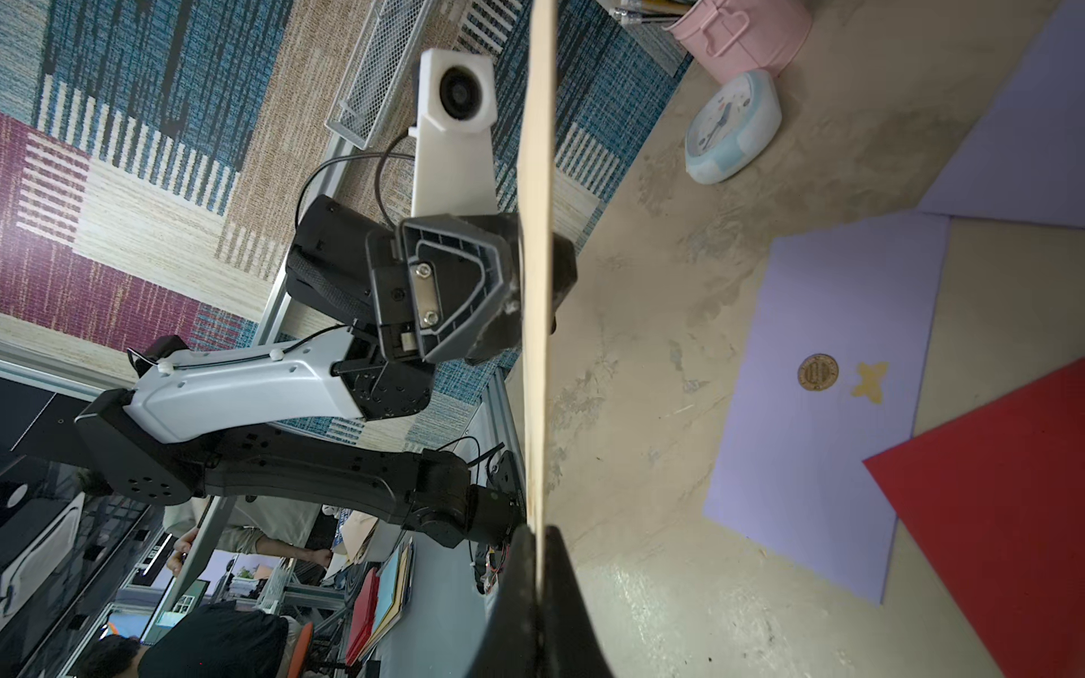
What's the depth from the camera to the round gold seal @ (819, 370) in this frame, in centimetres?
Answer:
25.7 centimetres
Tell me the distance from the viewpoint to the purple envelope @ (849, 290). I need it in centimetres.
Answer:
26.0 centimetres
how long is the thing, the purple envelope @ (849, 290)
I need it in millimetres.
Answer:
219 millimetres
